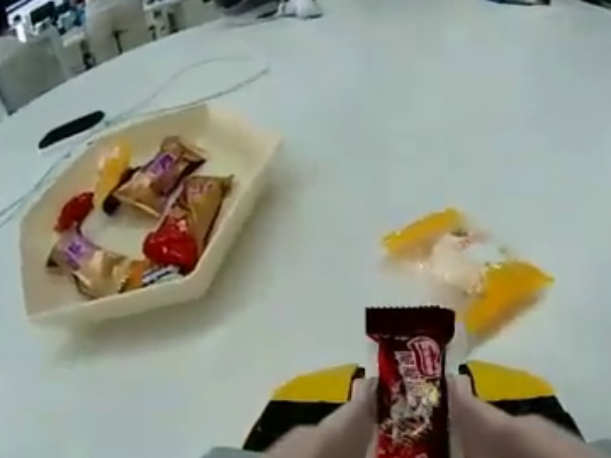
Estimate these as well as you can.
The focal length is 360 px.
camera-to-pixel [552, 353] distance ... 122 mm
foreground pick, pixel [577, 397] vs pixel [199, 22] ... pixel [577, 397]
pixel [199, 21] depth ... 2251 mm
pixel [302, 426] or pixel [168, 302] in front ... pixel [302, 426]
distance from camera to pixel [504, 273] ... 138 mm
